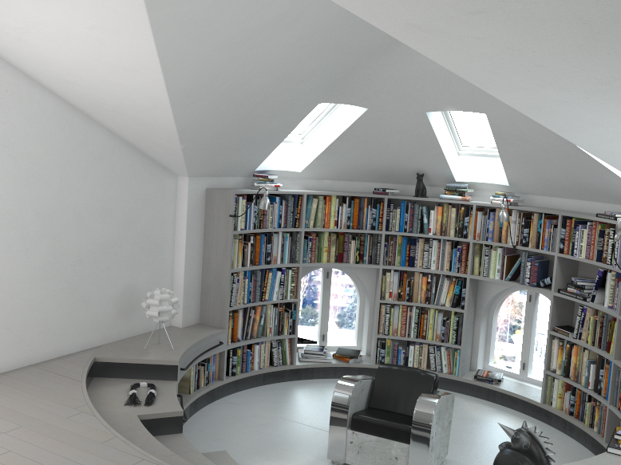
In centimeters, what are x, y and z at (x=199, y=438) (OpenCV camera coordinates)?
(-95, 175, 605)

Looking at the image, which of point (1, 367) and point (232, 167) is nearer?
point (1, 367)

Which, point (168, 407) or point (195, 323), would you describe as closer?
point (168, 407)

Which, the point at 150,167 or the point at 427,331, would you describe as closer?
the point at 150,167

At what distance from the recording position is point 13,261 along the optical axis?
5262mm

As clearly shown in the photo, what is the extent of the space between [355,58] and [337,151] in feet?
5.64

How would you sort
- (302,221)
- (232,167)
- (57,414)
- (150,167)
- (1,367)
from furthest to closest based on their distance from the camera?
(302,221)
(232,167)
(150,167)
(1,367)
(57,414)

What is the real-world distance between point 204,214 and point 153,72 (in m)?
2.62

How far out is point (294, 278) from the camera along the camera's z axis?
7.52 m

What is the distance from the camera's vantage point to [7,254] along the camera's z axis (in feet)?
17.1

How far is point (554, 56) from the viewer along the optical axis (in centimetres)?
319

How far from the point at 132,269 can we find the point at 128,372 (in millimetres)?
987

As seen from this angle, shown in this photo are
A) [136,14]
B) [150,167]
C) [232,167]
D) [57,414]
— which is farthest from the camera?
[232,167]

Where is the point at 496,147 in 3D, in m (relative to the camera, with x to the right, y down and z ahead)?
(1.94, -0.89, 7.44)

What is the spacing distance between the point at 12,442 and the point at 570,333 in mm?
4921

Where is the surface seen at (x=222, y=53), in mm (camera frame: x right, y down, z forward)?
(-580, -1177, 4614)

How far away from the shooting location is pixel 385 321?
310 inches

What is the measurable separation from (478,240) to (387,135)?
1.48 metres

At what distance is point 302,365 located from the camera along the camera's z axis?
7.71 metres

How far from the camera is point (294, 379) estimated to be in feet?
25.2

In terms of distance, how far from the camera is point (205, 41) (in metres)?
4.36

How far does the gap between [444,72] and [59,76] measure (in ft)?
10.4

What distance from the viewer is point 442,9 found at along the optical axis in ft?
10.0
